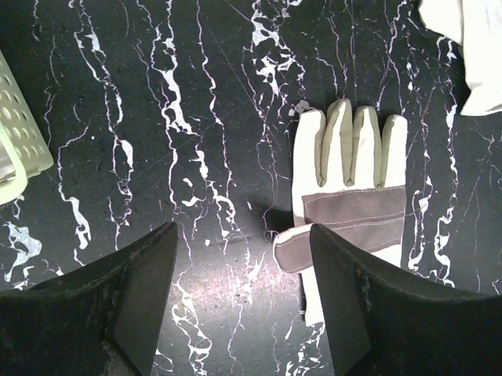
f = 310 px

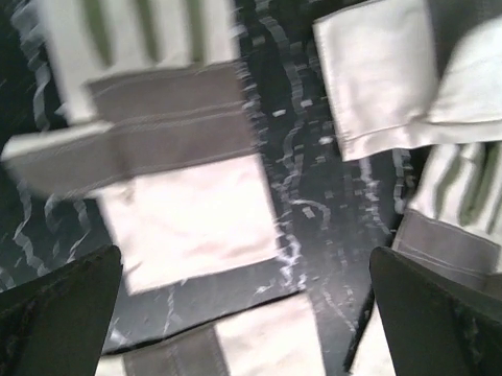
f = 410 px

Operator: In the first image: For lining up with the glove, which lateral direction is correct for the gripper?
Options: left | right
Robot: right
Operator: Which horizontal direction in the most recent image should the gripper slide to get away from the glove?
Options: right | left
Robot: right
